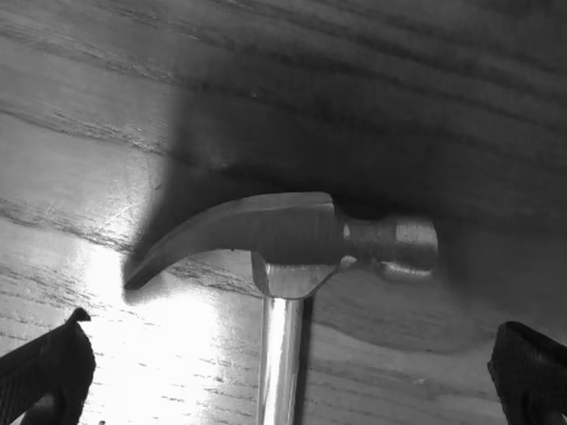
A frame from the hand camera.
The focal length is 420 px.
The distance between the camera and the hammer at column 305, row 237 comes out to 0.089 metres.
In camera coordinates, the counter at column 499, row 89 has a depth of 0.091 metres.
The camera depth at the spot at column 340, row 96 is 0.093 metres.
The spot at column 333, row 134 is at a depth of 0.095 metres.
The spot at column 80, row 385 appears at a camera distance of 0.095 metres.
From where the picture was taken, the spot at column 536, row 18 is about 0.086 metres away.
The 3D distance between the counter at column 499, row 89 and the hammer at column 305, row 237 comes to 0.054 metres.
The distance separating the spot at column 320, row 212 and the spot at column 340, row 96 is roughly 0.026 metres.
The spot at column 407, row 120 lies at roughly 0.094 metres from the camera.
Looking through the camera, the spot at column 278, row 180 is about 0.099 metres away.
